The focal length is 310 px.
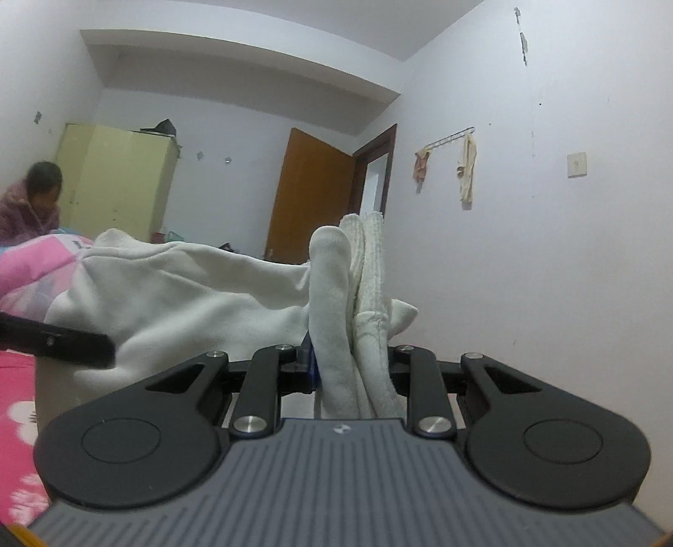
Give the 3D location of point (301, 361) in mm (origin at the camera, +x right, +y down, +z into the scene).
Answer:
(-14, 33, 97)

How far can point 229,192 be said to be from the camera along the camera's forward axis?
2.394 meters

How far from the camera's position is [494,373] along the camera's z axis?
0.076 meters

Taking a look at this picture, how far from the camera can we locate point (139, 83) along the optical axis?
2.086 m

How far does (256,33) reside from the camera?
5.497 feet

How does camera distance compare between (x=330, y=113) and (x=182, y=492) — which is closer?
(x=182, y=492)

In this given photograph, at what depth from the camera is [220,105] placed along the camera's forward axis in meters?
2.370

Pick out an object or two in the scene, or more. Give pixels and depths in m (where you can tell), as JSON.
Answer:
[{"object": "cloth", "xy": [181, 290]}, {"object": "yellow-green wardrobe", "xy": [118, 181], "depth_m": 1.787}, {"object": "orange-brown door", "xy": [307, 198], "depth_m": 2.376}]

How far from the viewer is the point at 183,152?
7.480 feet

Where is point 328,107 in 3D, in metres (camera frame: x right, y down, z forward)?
(-0.141, -1.383, 2.608)

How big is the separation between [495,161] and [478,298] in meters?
0.525

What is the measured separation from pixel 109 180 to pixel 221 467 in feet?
8.151

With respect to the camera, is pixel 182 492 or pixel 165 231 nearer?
pixel 182 492

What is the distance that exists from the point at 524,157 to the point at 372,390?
1113 millimetres

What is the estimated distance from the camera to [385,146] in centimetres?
216.2

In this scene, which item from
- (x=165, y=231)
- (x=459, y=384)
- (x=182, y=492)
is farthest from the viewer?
(x=165, y=231)

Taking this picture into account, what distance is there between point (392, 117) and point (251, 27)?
1.226 m

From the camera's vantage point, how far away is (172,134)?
1945 millimetres
